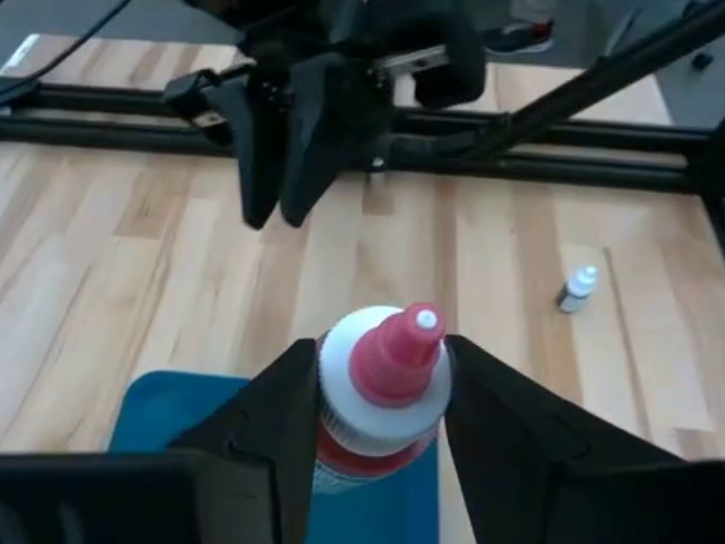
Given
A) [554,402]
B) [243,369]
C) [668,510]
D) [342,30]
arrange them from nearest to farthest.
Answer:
[668,510] → [554,402] → [342,30] → [243,369]

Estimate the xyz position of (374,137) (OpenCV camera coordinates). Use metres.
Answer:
(0.006, -0.072, 0.269)

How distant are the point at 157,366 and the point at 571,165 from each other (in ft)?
1.369

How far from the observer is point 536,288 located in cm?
42.5

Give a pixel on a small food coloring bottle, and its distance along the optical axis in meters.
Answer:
(376,398), 0.090 meters

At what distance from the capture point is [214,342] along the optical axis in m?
0.387

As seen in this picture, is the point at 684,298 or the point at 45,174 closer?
the point at 684,298

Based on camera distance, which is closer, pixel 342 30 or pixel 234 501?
pixel 234 501

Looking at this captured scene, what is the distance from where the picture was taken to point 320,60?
232 millimetres

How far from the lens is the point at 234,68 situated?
27.7 cm

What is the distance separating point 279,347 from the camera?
0.387 m

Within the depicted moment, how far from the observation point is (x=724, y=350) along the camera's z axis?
397 mm

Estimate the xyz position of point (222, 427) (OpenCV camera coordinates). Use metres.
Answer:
(-0.019, 0.021, 0.066)

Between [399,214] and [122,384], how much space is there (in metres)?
0.275

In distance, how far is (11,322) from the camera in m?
0.391

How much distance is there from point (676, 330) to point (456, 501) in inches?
9.05

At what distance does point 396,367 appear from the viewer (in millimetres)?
85

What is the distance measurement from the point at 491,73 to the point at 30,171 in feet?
1.709
